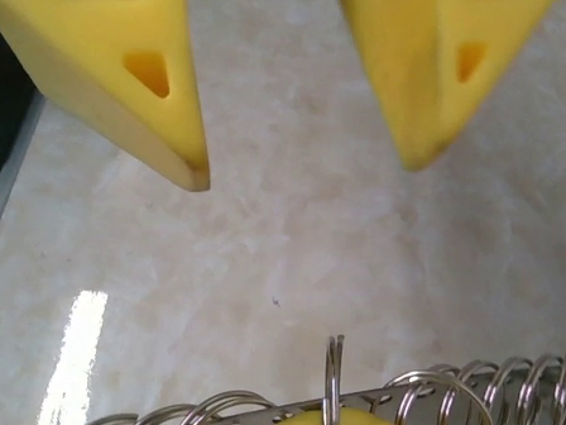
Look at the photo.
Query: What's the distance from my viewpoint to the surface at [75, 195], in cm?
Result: around 34.0 cm
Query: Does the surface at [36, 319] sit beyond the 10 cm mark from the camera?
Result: yes
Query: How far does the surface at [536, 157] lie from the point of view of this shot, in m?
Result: around 0.374 m
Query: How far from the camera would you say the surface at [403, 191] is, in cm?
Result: around 35.2 cm
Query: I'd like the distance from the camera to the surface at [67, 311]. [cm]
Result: around 29.6 cm
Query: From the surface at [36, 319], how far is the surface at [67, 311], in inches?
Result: around 0.7 in
